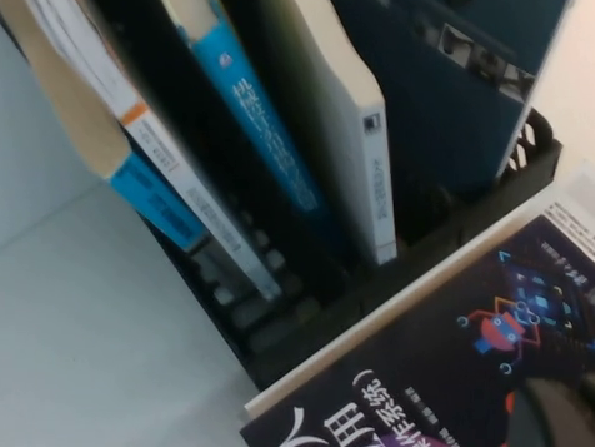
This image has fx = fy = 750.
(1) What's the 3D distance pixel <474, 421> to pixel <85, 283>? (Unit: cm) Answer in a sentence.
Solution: The segment joining pixel <474, 421> and pixel <85, 283> has a length of 33.2 cm.
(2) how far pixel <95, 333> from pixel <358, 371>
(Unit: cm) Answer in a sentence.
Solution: As the crow flies, pixel <95, 333> to pixel <358, 371> is 23.0 cm.
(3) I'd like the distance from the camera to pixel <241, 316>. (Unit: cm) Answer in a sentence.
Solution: Pixel <241, 316> has a depth from the camera of 55.9 cm.
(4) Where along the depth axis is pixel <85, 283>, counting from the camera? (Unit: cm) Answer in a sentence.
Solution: The z-distance from the camera to pixel <85, 283> is 61.6 cm.
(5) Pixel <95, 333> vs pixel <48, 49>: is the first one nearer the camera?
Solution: no
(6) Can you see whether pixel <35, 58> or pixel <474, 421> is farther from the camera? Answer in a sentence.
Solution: As for pixel <35, 58> and pixel <474, 421>, the farther away is pixel <474, 421>.
